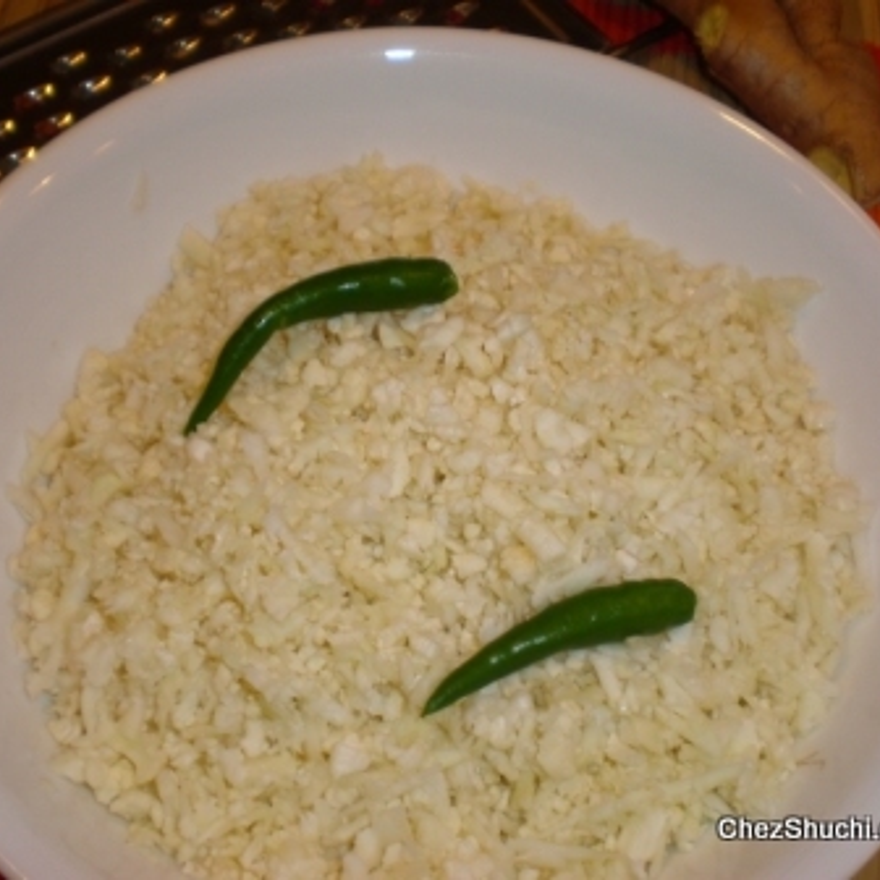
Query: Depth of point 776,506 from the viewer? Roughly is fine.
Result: Point 776,506 sits about 38 centimetres away.
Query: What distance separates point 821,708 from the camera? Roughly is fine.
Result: The depth is 36 centimetres.
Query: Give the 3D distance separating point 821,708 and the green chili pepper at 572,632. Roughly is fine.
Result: The distance is about 6 centimetres.
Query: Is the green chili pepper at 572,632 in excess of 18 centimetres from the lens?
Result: yes
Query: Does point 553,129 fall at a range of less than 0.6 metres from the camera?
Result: yes
